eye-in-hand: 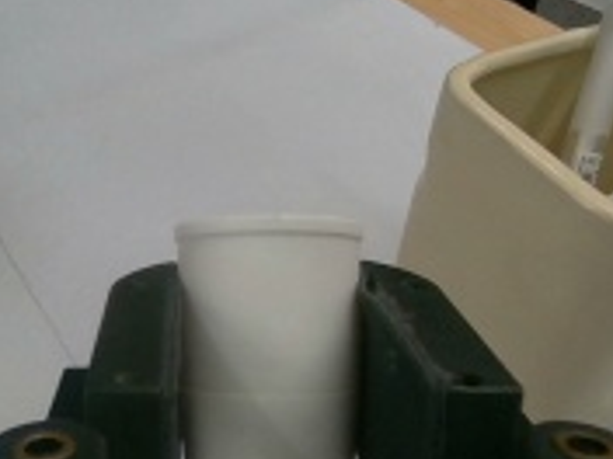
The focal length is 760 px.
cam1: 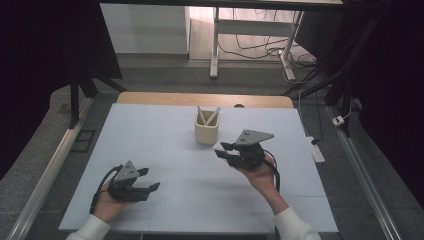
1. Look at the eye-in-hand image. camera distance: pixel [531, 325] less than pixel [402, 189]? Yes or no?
Yes.
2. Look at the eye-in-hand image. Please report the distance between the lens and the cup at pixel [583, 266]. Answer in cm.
19.6 cm.
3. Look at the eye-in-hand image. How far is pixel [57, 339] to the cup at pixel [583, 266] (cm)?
18.1 cm.
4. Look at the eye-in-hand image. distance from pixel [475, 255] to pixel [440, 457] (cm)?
16.0 cm.
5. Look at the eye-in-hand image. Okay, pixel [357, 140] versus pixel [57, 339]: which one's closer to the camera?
Pixel [57, 339].
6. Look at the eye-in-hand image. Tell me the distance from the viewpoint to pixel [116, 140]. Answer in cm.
36.8 cm.
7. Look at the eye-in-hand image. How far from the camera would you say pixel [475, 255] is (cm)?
22.7 cm.
